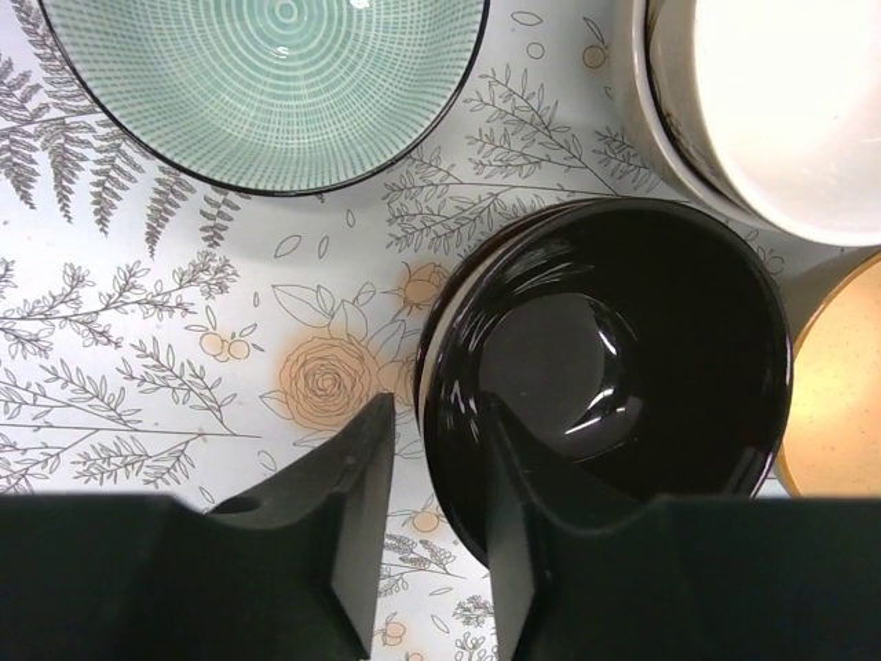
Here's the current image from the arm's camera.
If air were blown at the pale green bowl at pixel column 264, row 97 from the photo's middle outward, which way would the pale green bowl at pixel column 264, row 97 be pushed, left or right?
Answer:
left
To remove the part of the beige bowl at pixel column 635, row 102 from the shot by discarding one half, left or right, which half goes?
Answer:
right
